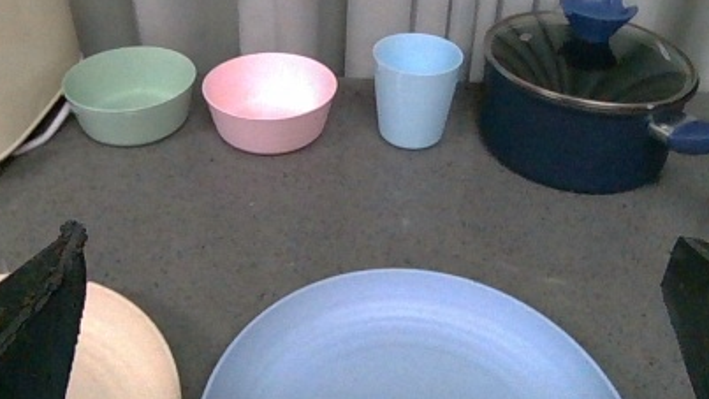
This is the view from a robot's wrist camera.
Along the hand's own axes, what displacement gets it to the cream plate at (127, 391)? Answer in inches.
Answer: 4.2 in left / 10.0 in down / 6.7 in forward.
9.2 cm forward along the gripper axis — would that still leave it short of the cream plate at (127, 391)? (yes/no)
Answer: Yes.
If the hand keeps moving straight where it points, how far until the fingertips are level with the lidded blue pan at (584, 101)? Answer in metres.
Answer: Roughly 0.361 m.
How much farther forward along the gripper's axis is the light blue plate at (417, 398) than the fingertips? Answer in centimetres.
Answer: Roughly 17.4 cm.
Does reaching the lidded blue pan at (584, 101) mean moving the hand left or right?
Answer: Right.
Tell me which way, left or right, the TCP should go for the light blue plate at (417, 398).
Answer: Right.
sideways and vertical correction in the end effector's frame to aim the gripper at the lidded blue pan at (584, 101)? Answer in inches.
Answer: 7.4 in right / 7.2 in down.
